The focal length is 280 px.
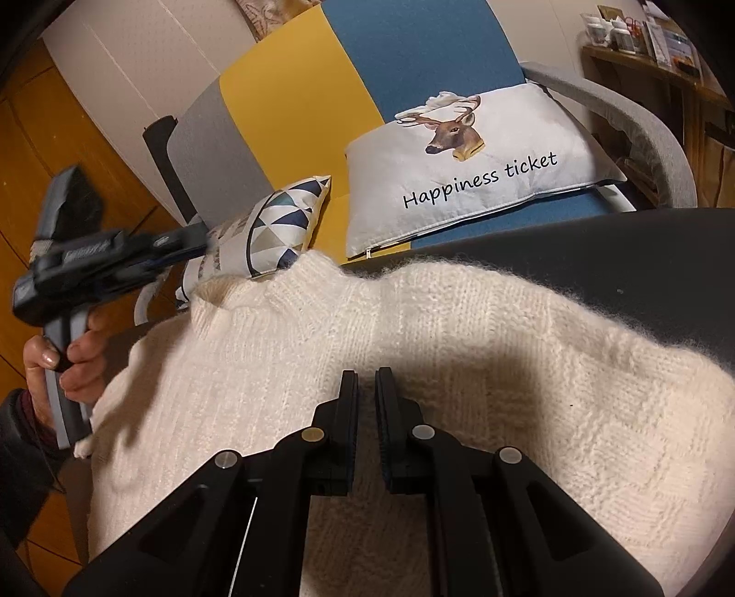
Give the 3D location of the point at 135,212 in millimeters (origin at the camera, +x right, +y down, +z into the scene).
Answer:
(-1180, -484, 1041)

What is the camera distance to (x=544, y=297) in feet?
0.297

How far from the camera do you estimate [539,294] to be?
0.092 m

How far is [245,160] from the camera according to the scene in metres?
0.707

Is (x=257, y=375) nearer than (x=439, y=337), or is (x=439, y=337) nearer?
(x=439, y=337)

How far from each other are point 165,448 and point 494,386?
223 mm

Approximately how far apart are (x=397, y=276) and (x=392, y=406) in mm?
63

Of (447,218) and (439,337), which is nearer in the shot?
(439,337)

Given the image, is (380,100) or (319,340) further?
(380,100)

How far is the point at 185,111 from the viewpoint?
78.2cm

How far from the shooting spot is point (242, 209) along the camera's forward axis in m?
0.828

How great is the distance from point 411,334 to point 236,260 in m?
0.579

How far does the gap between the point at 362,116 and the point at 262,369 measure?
64.9cm

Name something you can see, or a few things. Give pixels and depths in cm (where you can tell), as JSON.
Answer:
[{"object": "fluffy cream knitted wool sweater", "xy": [414, 331], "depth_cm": 11.3}, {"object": "smooth matt dark grey tabletop", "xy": [643, 257]}, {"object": "white deer-print cloth cushion", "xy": [460, 175], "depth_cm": 40.0}]

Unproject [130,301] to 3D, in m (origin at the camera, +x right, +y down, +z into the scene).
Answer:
(-1.090, -0.018, 0.987)

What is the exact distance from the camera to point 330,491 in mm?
63

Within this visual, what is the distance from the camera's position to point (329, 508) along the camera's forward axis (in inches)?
3.43

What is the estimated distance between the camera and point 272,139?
647 mm
